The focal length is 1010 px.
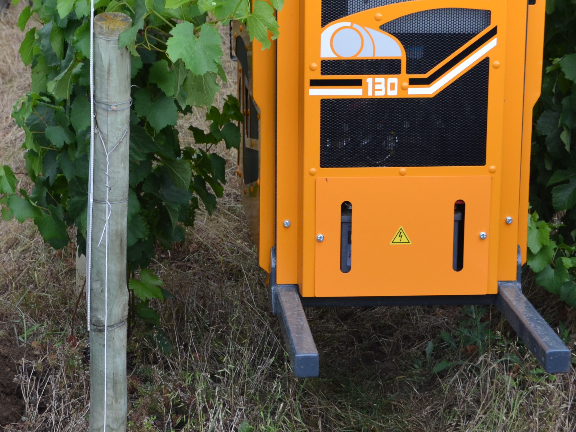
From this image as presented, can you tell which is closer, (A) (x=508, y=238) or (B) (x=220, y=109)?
(A) (x=508, y=238)

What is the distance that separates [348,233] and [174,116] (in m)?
0.66

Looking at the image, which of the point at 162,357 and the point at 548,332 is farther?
the point at 162,357

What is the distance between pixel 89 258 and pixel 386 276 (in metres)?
0.95

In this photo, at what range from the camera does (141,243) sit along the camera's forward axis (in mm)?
3503

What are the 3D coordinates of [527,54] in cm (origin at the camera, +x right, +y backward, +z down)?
(75, -326, -50)

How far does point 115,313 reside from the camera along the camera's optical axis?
2861 mm

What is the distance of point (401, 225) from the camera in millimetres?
3177

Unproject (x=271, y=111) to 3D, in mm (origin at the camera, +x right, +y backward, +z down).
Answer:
(-54, -3217, -330)

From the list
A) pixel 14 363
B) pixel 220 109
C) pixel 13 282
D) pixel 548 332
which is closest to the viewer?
pixel 548 332

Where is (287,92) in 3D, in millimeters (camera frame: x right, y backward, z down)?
(-4, -3152, -381)

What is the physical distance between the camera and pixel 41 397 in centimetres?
346

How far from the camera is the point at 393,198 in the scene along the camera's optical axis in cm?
317

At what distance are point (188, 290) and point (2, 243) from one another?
122 cm

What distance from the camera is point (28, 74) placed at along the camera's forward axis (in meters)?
8.14

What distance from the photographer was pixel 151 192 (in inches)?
139

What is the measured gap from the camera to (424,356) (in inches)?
163

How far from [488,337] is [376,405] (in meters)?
0.49

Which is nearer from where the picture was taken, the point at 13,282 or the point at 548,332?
the point at 548,332

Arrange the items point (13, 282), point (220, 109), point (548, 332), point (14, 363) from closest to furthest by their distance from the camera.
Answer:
point (548, 332)
point (14, 363)
point (13, 282)
point (220, 109)

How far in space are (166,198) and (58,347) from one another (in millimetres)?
691

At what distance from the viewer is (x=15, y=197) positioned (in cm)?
355

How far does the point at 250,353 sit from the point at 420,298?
805 mm
